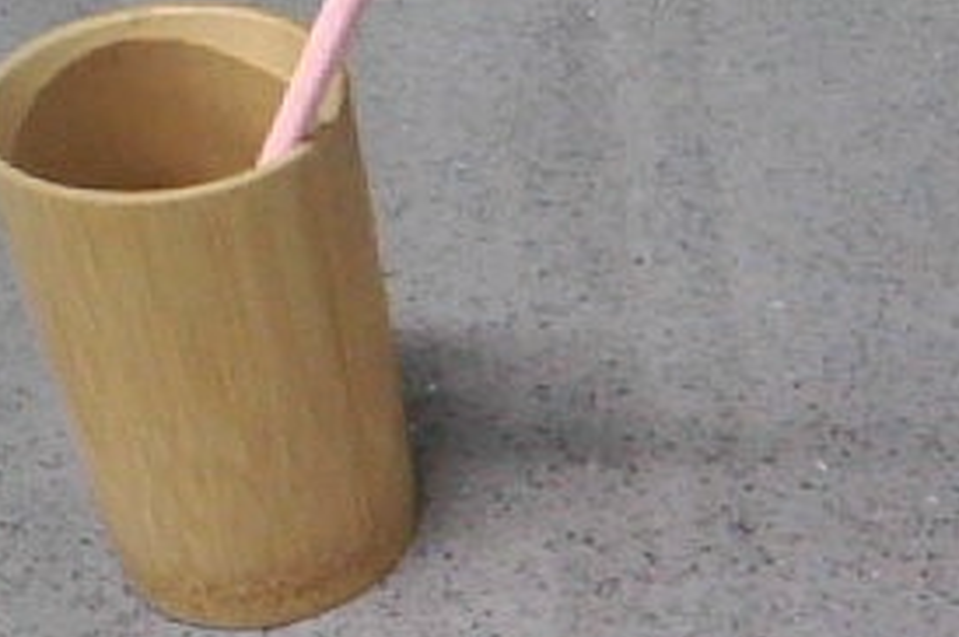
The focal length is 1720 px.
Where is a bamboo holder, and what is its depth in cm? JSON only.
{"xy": [204, 292], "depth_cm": 35.2}
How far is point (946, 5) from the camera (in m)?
0.657
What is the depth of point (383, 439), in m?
0.414
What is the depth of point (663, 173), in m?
0.576
